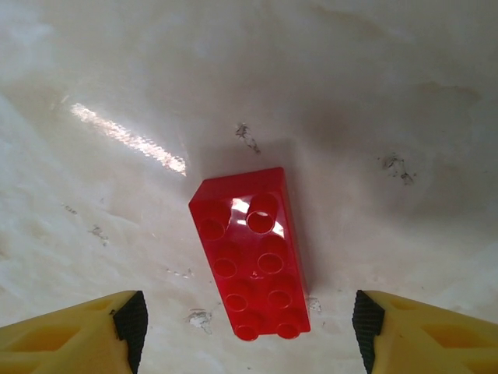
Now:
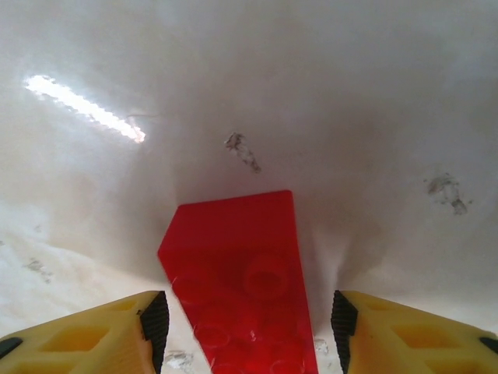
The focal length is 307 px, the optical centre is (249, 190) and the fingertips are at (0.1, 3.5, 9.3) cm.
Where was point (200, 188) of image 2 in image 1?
[218, 166]
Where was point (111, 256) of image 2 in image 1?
[153, 222]
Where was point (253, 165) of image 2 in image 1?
[255, 149]
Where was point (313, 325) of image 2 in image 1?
[307, 284]
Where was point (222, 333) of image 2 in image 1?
[232, 265]
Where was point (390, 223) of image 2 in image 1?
[357, 192]
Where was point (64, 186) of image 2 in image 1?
[123, 166]
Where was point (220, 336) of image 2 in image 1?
[231, 268]
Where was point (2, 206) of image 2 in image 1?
[79, 183]
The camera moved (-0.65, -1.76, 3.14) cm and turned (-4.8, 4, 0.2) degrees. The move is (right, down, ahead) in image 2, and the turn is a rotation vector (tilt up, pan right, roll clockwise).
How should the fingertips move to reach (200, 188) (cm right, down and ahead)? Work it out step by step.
Match in image 1: (218, 166)
Lens distortion: small
Without the rotation = (218, 166) rotated by (4.8, -4, -0.2) degrees = (196, 140)
Parallax in y = 140 - 188 = -48 px
Pixels from centre = 140 - 190 = -50 px
Depth = (focal length · move down - pixels from centre · move ahead) / parallax = (307 · (-1.76) - (-50) · 3.14) / (-48) = (-540.32 - (-157)) / (-48) = -383.32 / (-48) = 8.0 cm
Right of the camera = (x - centre x) · depth / focal length = (200 - 249) · 8.0 / 307 = -1.3 cm
Down from the camera = (y - centre y) · depth / focal length = (188 - 190) · 8.0 / 307 = -0.1 cm
Offset = (right, down, depth) - fingertips = (-1.3, -0.1, 8.0) - (0.1, 3.5, 9.3) = (-1.4, -3.6, -1.3) cm
Between the fingers? no
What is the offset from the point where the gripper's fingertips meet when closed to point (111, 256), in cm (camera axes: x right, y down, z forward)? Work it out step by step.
Match in image 1: (153, 222)
Lens distortion: small
Without the rotation = (153, 222) rotated by (4.8, -4, -0.2) degrees = (130, 197)
Parallax in y = 197 - 256 = -59 px
Pixels from centre = 197 - 190 = 7 px
Depth = (focal length · move down - pixels from centre · move ahead) / parallax = (307 · (-1.76) - 7 · 3.14) / (-59) = (-540.32 - 21.98) / (-59) = -562.3 / (-59) = 9.5 cm
Right of the camera = (x - centre x) · depth / focal length = (111 - 249) · 9.5 / 307 = -4.3 cm
Down from the camera = (y - centre y) · depth / focal length = (256 - 190) · 9.5 / 307 = 2.0 cm
Offset = (right, down, depth) - fingertips = (-4.3, 2.0, 9.5) - (0.1, 3.5, 9.3) = (-4.4, -1.5, 0.2) cm
Between the fingers? maybe
